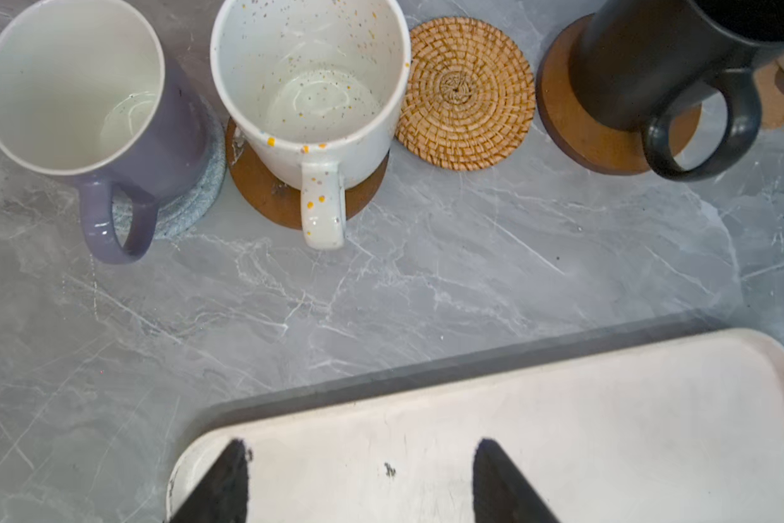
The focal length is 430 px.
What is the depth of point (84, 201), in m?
0.202
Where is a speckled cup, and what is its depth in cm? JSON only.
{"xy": [309, 67], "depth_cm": 27.7}
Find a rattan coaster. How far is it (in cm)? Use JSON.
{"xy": [467, 93], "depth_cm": 29.6}
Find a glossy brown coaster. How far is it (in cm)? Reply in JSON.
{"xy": [255, 188], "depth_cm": 27.7}
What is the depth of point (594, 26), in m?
0.262
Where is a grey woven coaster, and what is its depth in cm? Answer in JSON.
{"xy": [192, 207], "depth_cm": 27.9}
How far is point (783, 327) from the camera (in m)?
0.274
